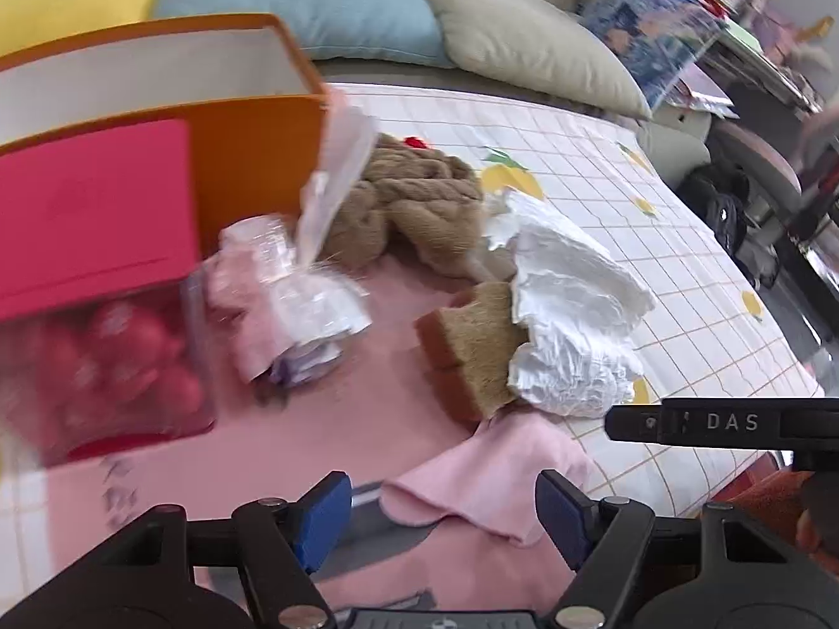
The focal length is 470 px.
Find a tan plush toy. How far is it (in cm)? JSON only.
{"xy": [417, 192], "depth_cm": 30.2}
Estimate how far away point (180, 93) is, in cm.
33.4
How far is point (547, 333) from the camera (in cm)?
24.6
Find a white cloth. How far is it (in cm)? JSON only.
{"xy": [579, 304], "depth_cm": 28.4}
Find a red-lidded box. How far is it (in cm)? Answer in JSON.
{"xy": [69, 292], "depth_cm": 11.9}
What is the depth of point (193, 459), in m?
0.215
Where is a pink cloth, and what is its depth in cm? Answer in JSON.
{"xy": [481, 481], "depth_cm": 24.2}
